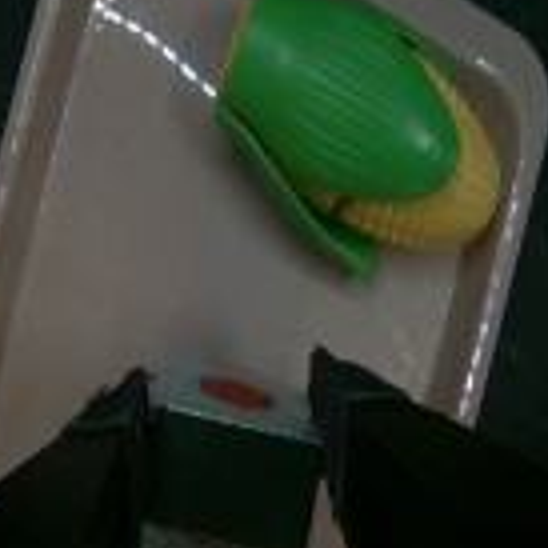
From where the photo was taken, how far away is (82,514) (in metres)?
0.084

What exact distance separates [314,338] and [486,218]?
5.4cm

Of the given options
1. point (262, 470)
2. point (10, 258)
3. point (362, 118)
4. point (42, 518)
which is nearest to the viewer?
point (42, 518)

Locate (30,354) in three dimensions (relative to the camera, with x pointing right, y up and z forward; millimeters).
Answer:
(-74, -18, 183)

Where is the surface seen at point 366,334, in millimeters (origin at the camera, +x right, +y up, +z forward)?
(27, -14, 192)

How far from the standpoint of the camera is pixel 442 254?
0.194m

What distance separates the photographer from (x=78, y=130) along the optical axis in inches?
7.28

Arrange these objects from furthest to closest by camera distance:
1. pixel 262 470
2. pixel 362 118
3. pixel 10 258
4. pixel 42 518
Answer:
1. pixel 10 258
2. pixel 362 118
3. pixel 262 470
4. pixel 42 518

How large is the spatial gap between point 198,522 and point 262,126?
0.243 feet

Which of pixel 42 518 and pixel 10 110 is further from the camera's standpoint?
pixel 10 110

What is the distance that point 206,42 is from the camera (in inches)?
7.45

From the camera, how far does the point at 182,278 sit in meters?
0.187

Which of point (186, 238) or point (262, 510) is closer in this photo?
point (262, 510)

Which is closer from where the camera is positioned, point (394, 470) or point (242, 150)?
point (394, 470)

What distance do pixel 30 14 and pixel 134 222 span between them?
58mm

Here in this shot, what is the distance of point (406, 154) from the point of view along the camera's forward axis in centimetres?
15.3

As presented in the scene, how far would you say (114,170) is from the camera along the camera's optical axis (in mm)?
186

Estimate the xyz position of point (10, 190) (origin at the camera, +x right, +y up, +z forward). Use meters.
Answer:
(-0.076, 0.018, 0.174)

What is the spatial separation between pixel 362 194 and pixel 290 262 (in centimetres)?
3.7

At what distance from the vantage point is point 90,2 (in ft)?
0.605

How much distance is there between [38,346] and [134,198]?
0.044 meters

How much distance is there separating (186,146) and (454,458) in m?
0.116

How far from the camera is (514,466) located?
0.313 feet
